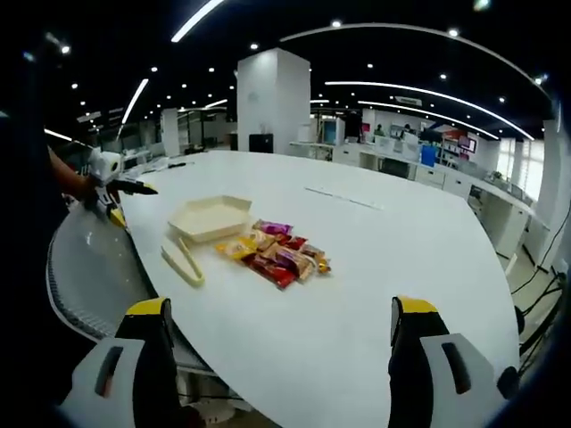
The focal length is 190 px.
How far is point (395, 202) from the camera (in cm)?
58.9
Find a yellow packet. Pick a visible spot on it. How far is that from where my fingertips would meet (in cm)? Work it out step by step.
Where the fingertips would meet: at (297, 295), depth ≈ 12.8 cm
Yellow packet: at (241, 247), depth ≈ 33.0 cm
Forward = object depth - fingertip depth = 33.0 - 12.8 = 20.2 cm
Right of the fingertips ≈ -8.4 cm
Down from the fingertips ≈ -0.3 cm
Distance = sqrt(forward^2 + right^2 + down^2) = sqrt(20.2^2 + (-8.4)^2 + (-0.3)^2) = 21.9 cm
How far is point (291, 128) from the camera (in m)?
3.106
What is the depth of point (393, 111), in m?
5.077
